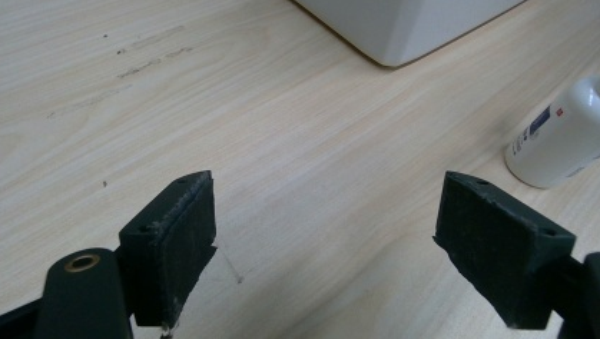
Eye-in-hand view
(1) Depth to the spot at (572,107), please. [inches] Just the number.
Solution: 5.1
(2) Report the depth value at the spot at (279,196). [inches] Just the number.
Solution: 6.1
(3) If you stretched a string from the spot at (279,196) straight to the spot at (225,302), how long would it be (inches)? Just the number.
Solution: 2.1
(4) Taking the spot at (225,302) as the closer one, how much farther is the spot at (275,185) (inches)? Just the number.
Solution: 1.2
